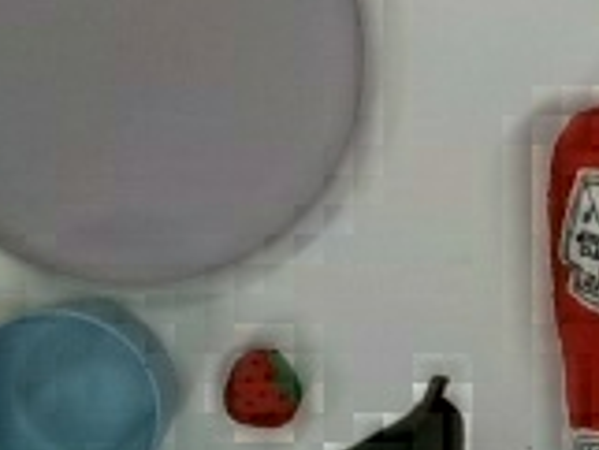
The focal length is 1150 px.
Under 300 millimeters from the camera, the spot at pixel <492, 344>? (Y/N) N
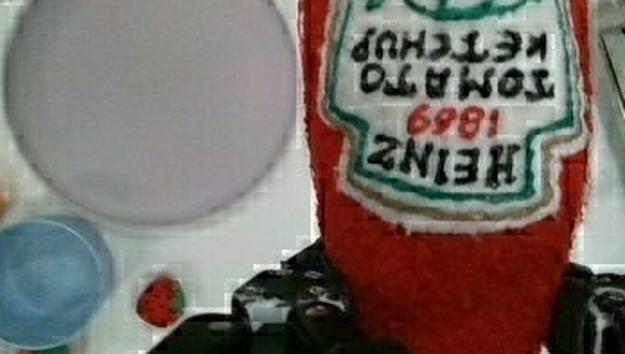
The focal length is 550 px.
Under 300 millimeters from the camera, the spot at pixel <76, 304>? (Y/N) N
